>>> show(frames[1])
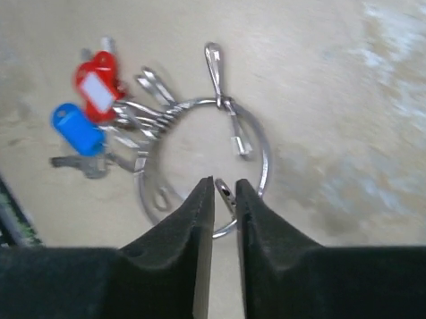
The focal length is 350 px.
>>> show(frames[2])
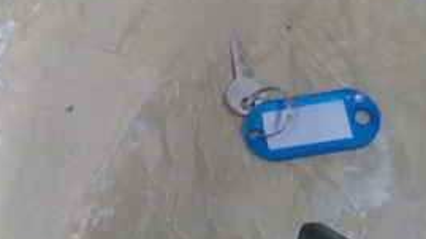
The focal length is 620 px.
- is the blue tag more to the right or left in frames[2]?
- Right.
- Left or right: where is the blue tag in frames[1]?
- Left.
